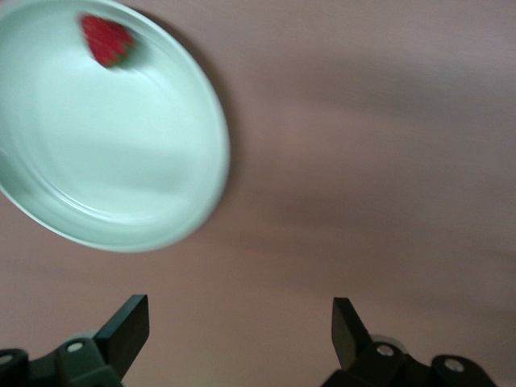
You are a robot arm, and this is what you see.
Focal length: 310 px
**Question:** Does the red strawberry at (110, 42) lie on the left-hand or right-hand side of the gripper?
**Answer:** left

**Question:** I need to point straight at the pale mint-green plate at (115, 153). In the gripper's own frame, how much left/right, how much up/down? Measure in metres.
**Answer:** 0.113 m left; 0.090 m up

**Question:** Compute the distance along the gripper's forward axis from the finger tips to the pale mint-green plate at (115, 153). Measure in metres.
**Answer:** 0.108 m

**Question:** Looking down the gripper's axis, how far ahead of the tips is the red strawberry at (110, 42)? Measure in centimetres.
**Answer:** 5.5 cm

